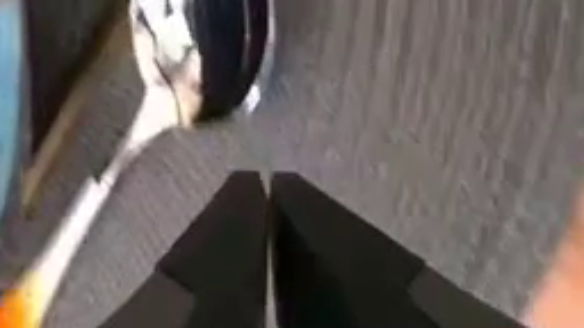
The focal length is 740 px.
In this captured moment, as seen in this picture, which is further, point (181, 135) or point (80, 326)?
point (80, 326)

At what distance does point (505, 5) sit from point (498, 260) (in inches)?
1.72

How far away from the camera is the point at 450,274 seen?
0.456ft

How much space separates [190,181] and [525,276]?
0.227 feet

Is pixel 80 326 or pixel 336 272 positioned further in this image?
pixel 80 326

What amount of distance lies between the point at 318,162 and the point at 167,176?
0.038 m

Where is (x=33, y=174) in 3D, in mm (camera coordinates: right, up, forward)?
(-67, -3, 186)

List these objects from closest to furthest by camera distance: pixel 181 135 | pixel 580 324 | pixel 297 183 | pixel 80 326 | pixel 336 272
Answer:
pixel 336 272
pixel 297 183
pixel 580 324
pixel 181 135
pixel 80 326

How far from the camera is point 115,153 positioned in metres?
0.171

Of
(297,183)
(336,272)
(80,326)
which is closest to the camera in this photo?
(336,272)

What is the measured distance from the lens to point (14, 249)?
7.80 inches

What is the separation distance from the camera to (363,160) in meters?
0.140

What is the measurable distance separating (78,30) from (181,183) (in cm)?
4.3

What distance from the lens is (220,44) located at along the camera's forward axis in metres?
0.137

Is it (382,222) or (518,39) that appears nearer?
(518,39)

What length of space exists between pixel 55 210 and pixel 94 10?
55 mm

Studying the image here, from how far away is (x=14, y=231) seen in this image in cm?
19.6

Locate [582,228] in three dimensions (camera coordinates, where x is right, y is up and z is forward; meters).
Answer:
(0.046, -0.010, 0.126)

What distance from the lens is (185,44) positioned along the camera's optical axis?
139 millimetres

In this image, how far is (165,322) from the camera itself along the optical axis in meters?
0.064

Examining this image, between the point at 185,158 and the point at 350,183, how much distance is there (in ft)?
0.126

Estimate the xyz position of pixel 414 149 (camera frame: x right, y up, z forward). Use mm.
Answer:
(21, 3, 135)

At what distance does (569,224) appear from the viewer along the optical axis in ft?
0.417
